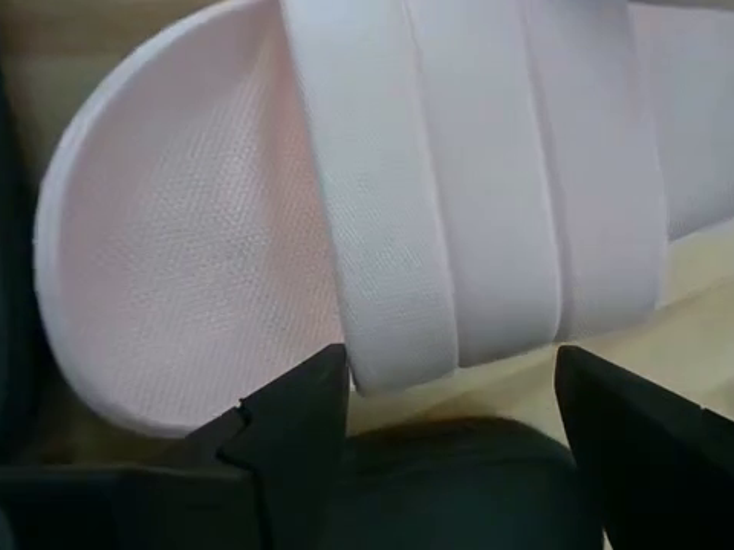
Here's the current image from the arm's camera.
### Point (321, 475) is how far from the camera (cm)?
Roughly 8.5 centimetres.

### I need the actual distance from point (205, 459) to point (175, 342), not the on-screen one. Measure in cm.
Roughly 6.3 centimetres.

### Would point (205, 459) be more than 9.4 centimetres from the camera in this shot?
No.

### checking depth order, point (699, 338) or point (620, 449) nearer the camera?
Point (620, 449).

### Camera-to-point (175, 342) range (cm)?
Roughly 11.8 centimetres.

### Distance of point (620, 449) relative to point (612, 391) (cm)?
Roughly 0.9 centimetres.

### Please identify which of point (279, 304) and point (612, 391) is nearest the camera.
Point (612, 391).

